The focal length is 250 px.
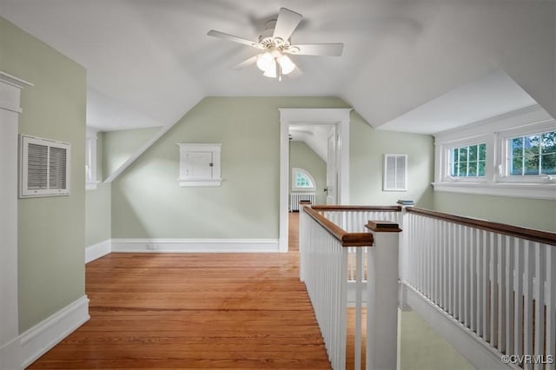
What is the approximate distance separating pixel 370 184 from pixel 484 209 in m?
1.41

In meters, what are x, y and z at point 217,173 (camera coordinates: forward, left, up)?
(3.84, 0.94, 0.18)

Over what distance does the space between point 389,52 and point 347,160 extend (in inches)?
68.1

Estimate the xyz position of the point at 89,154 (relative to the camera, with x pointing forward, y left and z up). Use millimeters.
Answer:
(3490, 2659, 436)

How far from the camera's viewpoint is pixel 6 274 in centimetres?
143

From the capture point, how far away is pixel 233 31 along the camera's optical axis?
85.5 inches

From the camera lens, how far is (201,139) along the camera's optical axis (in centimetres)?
383

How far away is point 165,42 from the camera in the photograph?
2.28 m

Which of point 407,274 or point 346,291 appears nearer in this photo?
point 346,291

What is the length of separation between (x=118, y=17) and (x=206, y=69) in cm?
114

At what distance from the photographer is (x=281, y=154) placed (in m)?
3.84

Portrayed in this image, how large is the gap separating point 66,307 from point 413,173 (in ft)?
14.4

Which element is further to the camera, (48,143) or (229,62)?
(229,62)

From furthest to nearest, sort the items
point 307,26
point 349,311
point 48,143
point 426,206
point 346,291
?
point 426,206, point 349,311, point 307,26, point 48,143, point 346,291

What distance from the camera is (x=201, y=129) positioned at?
3836mm

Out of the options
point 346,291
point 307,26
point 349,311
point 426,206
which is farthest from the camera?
point 426,206

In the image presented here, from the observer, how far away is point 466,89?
2.12 meters

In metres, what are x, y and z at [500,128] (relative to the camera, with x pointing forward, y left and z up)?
(2.78, -2.51, 0.63)

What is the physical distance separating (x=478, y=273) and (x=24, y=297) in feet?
9.97

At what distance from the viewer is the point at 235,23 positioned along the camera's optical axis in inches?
80.8

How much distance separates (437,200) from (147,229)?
454 centimetres

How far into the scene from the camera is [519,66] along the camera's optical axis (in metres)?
1.56

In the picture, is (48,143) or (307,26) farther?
(307,26)
